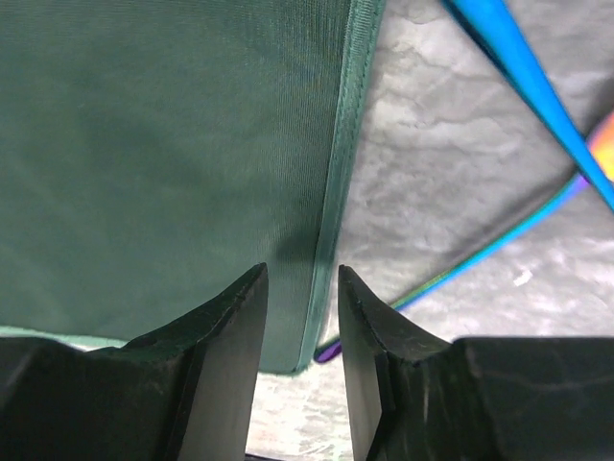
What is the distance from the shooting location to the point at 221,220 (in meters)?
0.151

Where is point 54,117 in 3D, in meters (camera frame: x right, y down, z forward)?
(-0.088, -0.037, 0.126)

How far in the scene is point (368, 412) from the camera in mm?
64

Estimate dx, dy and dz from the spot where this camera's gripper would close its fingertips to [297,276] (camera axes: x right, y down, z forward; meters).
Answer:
(-0.002, 0.003, 0.020)

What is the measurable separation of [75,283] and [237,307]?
13.2 cm

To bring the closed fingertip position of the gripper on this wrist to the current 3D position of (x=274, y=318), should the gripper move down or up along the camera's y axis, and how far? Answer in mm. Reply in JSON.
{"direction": "down", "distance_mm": 27}

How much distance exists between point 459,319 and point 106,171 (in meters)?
0.166

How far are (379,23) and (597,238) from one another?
116 mm

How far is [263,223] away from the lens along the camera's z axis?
5.92 inches

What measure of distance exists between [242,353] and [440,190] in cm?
8.6

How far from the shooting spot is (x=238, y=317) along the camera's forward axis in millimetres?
97

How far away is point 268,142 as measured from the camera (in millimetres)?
127

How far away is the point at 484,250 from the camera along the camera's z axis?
15.0 centimetres

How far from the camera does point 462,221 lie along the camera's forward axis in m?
0.142

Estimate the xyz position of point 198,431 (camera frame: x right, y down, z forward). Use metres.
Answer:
(-0.021, 0.037, 0.068)

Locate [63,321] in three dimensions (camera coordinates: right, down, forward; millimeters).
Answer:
(-141, 52, 209)

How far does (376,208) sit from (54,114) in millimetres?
116

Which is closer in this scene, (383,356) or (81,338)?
(383,356)

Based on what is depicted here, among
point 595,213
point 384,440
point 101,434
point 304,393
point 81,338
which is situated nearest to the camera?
point 101,434

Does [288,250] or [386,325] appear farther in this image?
[288,250]

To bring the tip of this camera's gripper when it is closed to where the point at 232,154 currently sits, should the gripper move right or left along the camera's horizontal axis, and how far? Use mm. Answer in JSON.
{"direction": "left", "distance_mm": 23}

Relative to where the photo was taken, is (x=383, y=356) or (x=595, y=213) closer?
(x=383, y=356)

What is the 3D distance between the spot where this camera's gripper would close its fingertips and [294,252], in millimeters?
14

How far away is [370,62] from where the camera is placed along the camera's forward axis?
4.21 inches

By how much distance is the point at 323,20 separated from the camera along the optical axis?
0.101 meters

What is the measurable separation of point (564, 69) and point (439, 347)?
0.283ft

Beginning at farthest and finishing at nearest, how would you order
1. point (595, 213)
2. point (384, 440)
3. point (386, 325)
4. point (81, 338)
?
point (81, 338)
point (595, 213)
point (386, 325)
point (384, 440)
